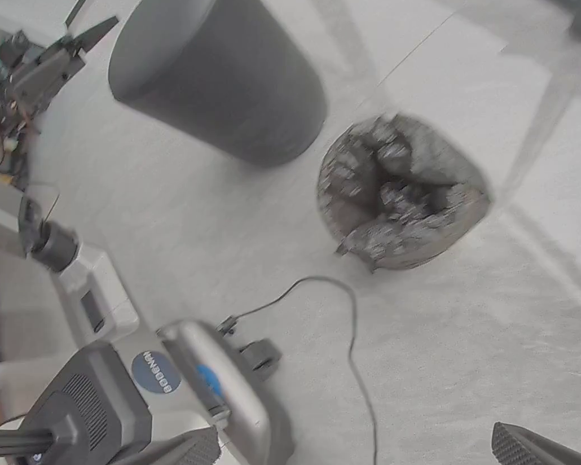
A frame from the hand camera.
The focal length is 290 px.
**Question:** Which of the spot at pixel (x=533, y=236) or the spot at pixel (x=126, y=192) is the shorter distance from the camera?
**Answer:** The spot at pixel (x=533, y=236)

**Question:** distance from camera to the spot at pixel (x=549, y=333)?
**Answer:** 44.2 centimetres

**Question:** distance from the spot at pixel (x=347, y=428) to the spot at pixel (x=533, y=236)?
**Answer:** 65.6 centimetres

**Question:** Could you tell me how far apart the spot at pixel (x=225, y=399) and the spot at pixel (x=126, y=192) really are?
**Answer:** 107.9 centimetres

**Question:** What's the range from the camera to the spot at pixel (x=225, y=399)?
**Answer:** 54.9 centimetres

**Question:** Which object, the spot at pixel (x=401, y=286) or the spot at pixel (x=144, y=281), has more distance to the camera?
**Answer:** The spot at pixel (x=144, y=281)

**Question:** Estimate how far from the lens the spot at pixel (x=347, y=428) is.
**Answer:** 64.2 centimetres

